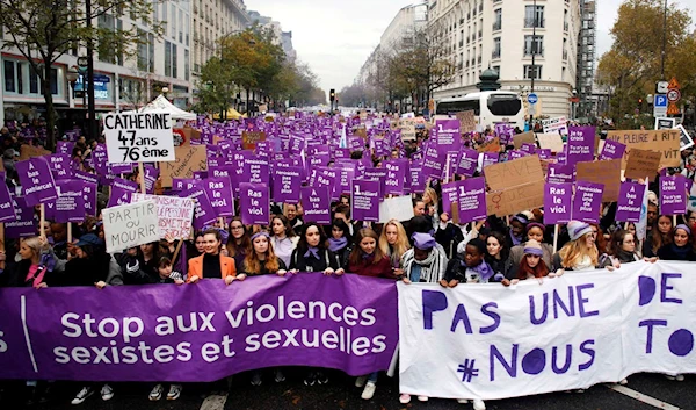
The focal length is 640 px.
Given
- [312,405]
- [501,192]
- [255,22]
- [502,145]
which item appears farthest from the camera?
[255,22]

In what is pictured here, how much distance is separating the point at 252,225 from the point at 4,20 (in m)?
15.0

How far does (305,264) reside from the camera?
594 cm

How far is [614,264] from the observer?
5.66 metres

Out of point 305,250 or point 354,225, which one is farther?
point 354,225

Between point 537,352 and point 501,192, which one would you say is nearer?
point 537,352

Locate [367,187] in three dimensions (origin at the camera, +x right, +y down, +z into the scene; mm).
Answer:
(223, -203, 7410)

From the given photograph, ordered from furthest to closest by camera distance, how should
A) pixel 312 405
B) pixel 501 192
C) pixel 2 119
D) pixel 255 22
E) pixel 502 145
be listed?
pixel 255 22
pixel 2 119
pixel 502 145
pixel 501 192
pixel 312 405

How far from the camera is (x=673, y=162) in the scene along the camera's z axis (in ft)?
36.2

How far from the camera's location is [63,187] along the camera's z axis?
7363mm

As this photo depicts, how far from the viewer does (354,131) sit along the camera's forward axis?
24422 mm

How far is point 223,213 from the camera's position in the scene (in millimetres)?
7766

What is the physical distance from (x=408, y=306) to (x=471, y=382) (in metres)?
0.81

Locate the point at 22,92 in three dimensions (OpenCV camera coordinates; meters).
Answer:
(-14.73, -5.10, 28.78)

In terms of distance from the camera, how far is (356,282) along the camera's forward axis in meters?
5.41

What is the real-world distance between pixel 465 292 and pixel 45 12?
1727 centimetres

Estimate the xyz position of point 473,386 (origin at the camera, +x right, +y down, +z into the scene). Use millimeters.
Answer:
(1035, 1488, 5227)

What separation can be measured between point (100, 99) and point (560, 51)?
4144 centimetres

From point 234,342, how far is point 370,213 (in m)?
2.71

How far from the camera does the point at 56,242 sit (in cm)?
755

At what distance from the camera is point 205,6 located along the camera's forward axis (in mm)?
63844

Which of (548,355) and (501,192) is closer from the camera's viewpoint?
(548,355)

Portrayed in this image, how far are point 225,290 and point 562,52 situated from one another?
59736mm
